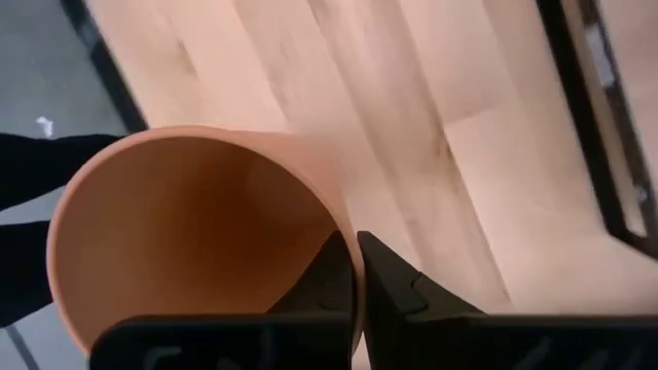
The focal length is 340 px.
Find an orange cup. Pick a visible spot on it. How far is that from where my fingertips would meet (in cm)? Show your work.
Where the fingertips would meet: pixel (358, 245), depth: about 10.9 cm
Orange cup: pixel (195, 222), depth: about 14.9 cm
Ahead = object depth - fingertip depth = 14.9 - 10.9 = 4.0 cm
Right of the fingertips: about -6.8 cm
Down from the fingertips: about -0.3 cm
Distance = sqrt(ahead^2 + right^2 + down^2) = sqrt(4.0^2 + (-6.8)^2 + (-0.3)^2) = 7.9 cm
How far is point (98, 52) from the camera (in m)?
0.243
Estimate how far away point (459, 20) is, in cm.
19.0
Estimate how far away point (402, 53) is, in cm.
19.9
